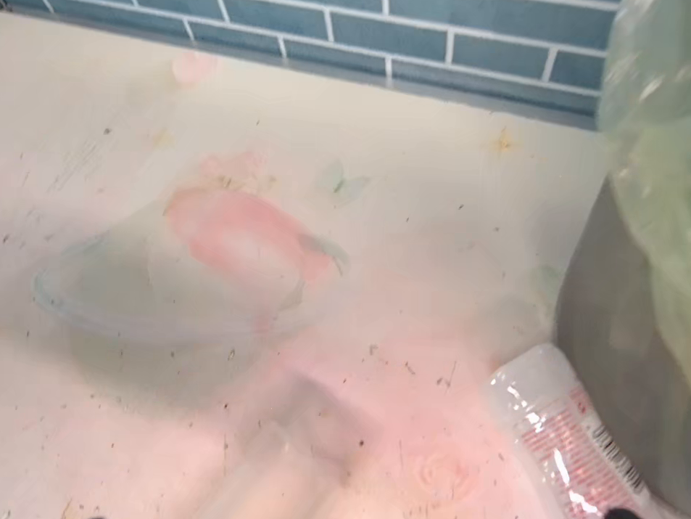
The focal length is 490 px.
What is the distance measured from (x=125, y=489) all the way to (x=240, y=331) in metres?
0.128

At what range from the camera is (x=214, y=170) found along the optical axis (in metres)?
0.466

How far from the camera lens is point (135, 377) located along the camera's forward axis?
379 millimetres

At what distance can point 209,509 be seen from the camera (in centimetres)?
33.0

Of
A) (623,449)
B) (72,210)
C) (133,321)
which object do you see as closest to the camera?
(623,449)

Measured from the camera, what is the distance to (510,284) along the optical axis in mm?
380

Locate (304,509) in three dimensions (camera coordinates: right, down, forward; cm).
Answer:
(-2.7, 15.4, 32.4)

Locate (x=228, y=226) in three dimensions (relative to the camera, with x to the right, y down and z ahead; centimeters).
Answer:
(-10.2, -2.6, 43.5)

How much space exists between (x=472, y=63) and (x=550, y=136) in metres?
0.102

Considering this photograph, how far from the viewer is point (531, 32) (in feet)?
1.396

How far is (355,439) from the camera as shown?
1.116 ft

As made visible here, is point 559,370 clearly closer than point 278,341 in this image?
Yes

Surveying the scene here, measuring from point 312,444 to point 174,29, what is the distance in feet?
1.598

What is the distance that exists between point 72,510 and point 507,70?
0.494m

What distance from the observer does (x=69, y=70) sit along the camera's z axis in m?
0.557

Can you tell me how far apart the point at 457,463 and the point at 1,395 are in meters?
0.350

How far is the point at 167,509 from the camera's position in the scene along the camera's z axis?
13.11 inches

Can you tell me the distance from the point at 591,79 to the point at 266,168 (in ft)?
1.004

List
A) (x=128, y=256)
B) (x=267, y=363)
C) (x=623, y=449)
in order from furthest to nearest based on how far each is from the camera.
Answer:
1. (x=128, y=256)
2. (x=267, y=363)
3. (x=623, y=449)

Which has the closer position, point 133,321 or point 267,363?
point 267,363

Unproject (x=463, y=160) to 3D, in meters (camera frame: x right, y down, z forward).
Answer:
(0.107, -0.083, 0.440)

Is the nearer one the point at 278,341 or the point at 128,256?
the point at 278,341

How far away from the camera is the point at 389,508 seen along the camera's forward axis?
1.044 feet
